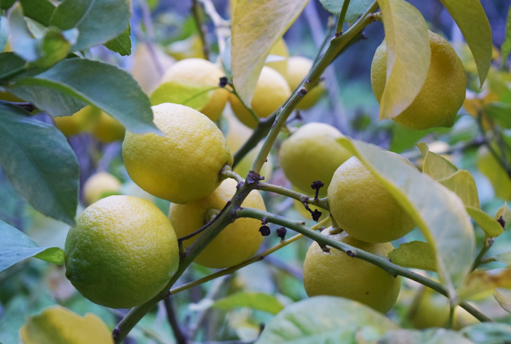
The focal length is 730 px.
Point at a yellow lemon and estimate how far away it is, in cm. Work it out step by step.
Position in the image: (120, 252)
Edge pixels: (71, 282), (169, 221)
Span in pixels = √((169 - 71)² + (282 - 221)²) = 115 px
Actual span ≈ 7.2 cm
Distance = focal length × actual span / span in pixels = 730 × 7.2 / 115 = 45.7 cm
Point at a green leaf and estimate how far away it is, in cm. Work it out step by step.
Position in the image: (425, 211)
Edge pixels: (345, 137), (469, 271)
Span in pixels = √((469 - 345)² + (271 - 137)²) = 183 px
Actual span ≈ 9.1 cm
Distance = focal length × actual span / span in pixels = 730 × 9.1 / 183 = 36.3 cm
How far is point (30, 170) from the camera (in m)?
0.413
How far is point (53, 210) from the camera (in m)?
0.408
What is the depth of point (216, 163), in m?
0.500
